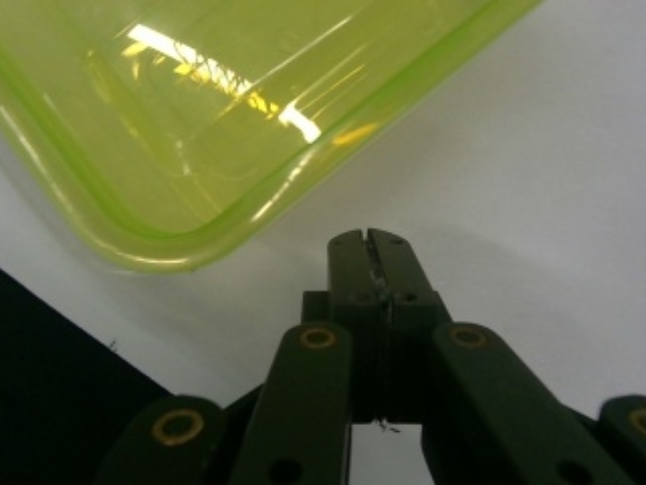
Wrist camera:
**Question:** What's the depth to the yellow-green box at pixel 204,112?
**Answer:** 153 mm

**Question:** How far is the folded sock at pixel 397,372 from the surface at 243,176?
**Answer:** I can't tell, because I don't see any folded sock.

